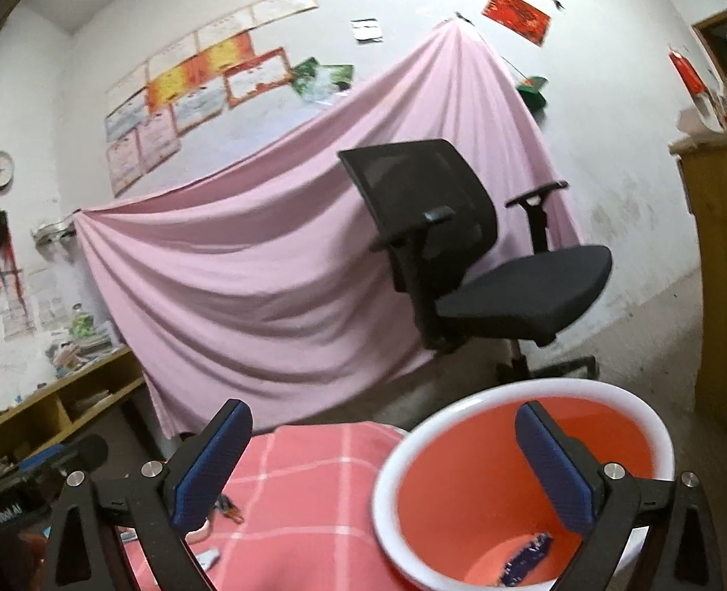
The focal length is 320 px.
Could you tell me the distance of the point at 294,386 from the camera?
1.073m

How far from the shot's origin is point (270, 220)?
1.043 m

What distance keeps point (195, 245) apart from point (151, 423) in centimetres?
88.4

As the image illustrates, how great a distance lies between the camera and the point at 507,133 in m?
0.993

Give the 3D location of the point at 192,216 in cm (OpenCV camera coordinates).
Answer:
(-62.6, -29.2, 101.4)

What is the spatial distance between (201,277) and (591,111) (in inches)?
71.71

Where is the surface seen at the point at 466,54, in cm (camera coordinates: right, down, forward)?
(39.6, -97.5, 95.0)

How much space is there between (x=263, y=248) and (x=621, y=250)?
1.548m

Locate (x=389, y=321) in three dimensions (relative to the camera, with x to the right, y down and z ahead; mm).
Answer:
(87, 89, 1076)

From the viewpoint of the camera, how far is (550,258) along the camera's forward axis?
0.746 metres

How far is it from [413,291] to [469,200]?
1.565 feet

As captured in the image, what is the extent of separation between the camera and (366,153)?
85.3cm

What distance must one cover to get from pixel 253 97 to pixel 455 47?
828 millimetres

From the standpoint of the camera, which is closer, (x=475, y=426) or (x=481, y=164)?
(x=475, y=426)

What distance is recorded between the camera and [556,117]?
1023mm

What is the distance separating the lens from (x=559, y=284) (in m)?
0.555

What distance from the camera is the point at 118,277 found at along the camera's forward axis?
3.251 feet

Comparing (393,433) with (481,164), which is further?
(481,164)

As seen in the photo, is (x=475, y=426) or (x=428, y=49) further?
(x=428, y=49)

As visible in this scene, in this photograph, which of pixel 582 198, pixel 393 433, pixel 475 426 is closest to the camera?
pixel 475 426

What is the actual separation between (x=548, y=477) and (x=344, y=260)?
0.984 metres

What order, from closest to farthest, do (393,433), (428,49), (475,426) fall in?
(475,426), (393,433), (428,49)

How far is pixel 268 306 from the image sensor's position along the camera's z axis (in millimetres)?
1039
